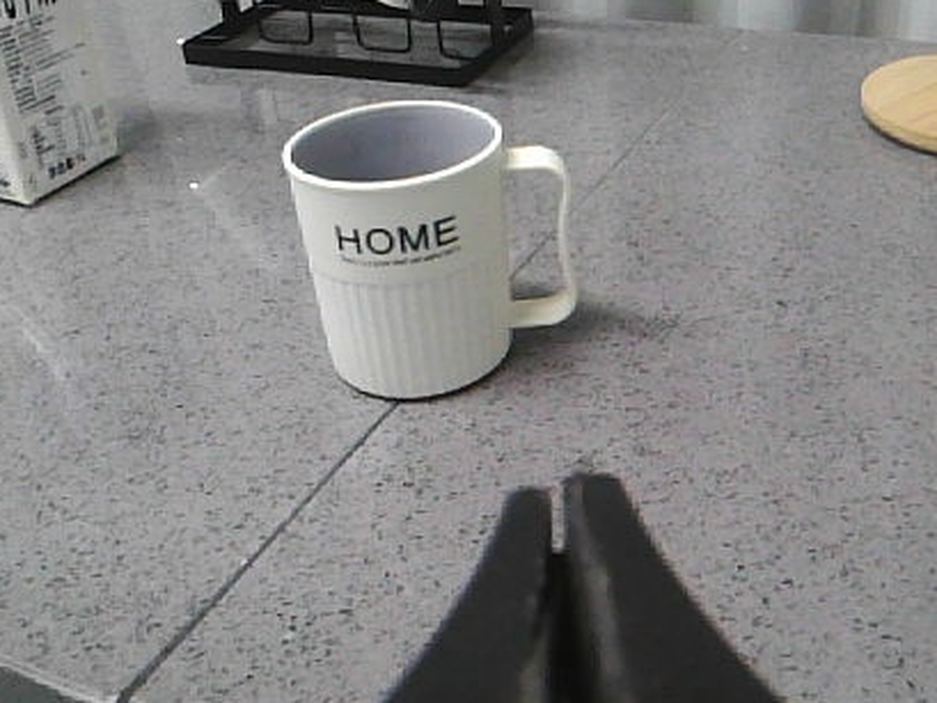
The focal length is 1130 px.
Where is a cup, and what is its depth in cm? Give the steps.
Pixel: (381, 156)
Opposite edges: (409, 102), (475, 378)
Span in the image = √((475 - 409)² + (378 - 102)²) = 284 px
Physical span ≈ 11.4 cm
Depth = focal length · physical span / span in the image = 1130 · 11.4 / 284 = 45.4 cm
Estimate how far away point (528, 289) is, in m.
0.52
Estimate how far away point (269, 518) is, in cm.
39.4
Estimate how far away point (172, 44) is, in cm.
84.5
